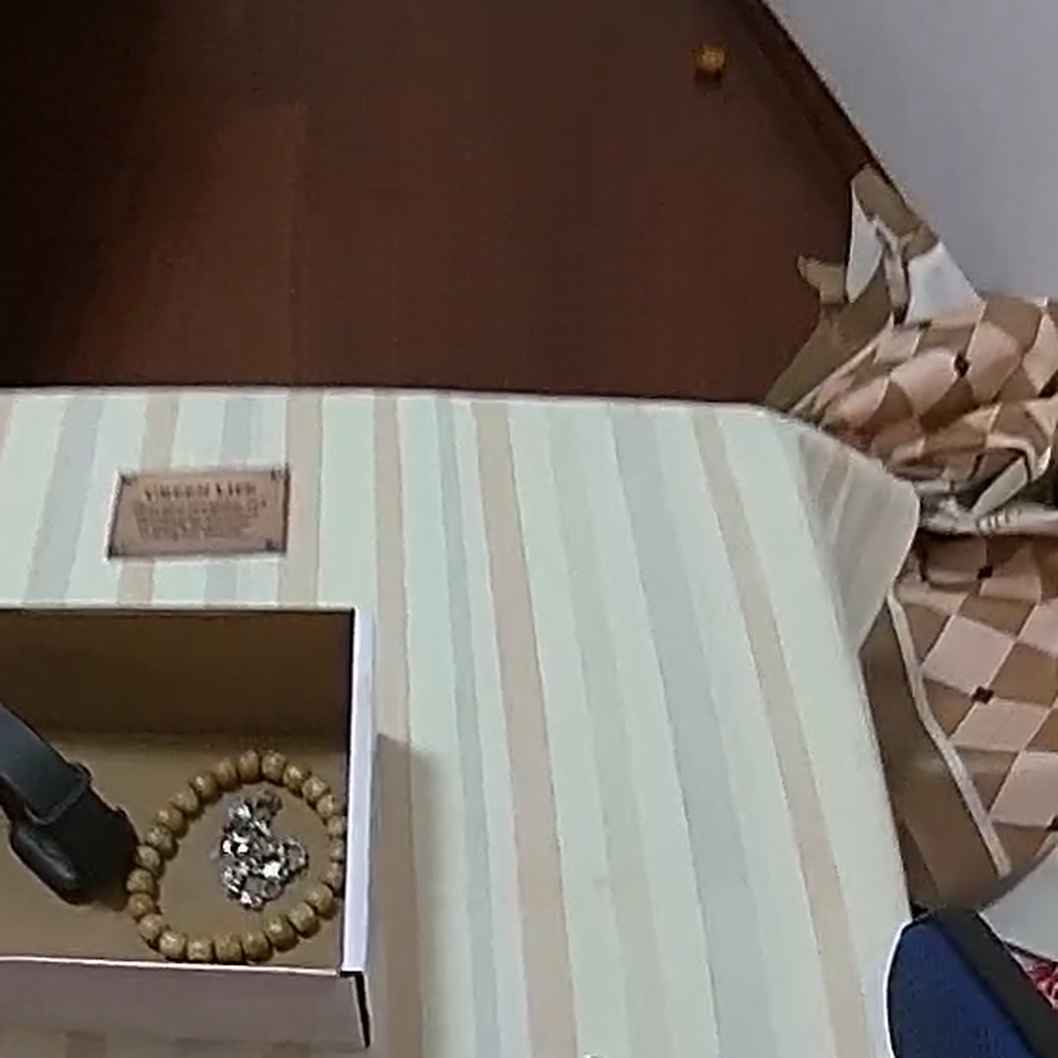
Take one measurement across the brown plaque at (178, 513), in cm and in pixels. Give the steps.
Physical span ≈ 7.6 cm
Edges: (113, 516), (290, 509)
Span in pixels = √((290 − 113)² + (516 − 509)²) = 177 px
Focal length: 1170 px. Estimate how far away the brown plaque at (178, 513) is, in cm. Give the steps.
Depth = focal length × physical span ÷ span in pixels = 1170 × 7.6 ÷ 177 = 50.2 cm
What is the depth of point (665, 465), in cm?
49.8
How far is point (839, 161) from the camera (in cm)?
147.5
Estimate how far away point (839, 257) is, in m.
1.360
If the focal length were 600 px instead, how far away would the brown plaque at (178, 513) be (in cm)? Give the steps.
Depth = focal length × physical span ÷ span in pixels = 600 × 7.6 ÷ 177 = 25.8 cm
